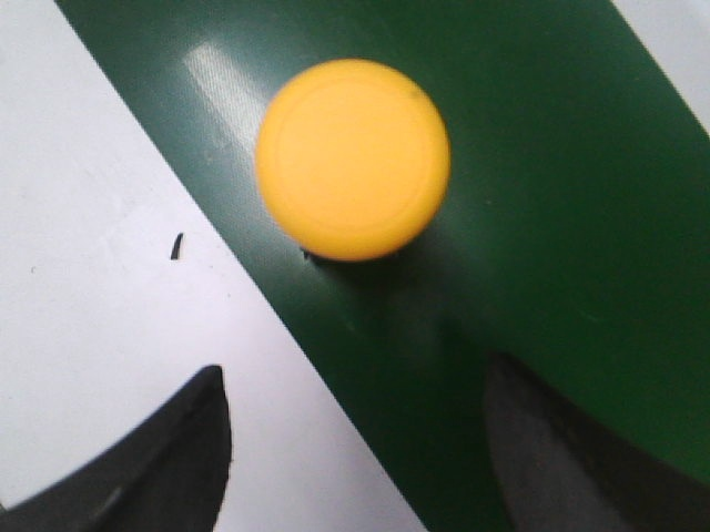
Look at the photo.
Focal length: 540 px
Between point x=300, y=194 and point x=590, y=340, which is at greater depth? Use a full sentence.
Comparing point x=300, y=194 with point x=590, y=340, the object at greater depth is point x=590, y=340.

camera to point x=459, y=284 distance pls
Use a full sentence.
Looking through the camera, point x=459, y=284 is about 17.7 centimeters away.

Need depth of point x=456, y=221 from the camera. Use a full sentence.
The estimated depth of point x=456, y=221 from the camera is 17.7 centimeters.

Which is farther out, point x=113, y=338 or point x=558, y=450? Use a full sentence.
Of the pair point x=113, y=338 and point x=558, y=450, the one farther out is point x=113, y=338.

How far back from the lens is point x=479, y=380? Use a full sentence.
The range from the camera to point x=479, y=380 is 17.6 centimeters.

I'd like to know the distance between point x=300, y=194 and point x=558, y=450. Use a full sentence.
Point x=300, y=194 and point x=558, y=450 are 5.3 centimeters apart.

